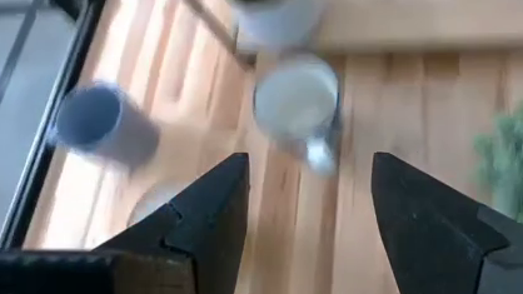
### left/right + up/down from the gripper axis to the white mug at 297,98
right 0.7 cm, down 8.5 cm

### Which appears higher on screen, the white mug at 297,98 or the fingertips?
the white mug at 297,98

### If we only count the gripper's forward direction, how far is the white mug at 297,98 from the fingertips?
30.0 cm

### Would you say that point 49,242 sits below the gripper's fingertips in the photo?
yes

